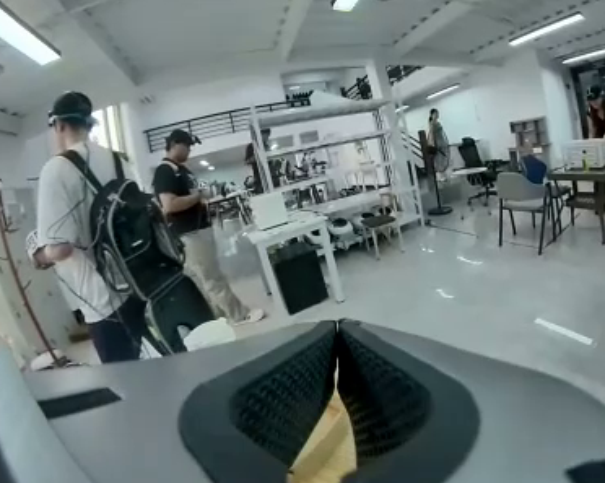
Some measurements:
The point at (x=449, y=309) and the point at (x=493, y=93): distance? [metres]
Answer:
5.287 metres.
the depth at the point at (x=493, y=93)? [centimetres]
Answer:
373.4 centimetres.
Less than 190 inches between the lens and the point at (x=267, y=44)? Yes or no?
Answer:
Yes.
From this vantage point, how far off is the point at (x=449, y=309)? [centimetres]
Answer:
157.8 centimetres.
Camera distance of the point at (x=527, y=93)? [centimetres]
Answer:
319.8 centimetres.
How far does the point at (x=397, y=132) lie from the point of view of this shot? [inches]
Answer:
132.1 inches.
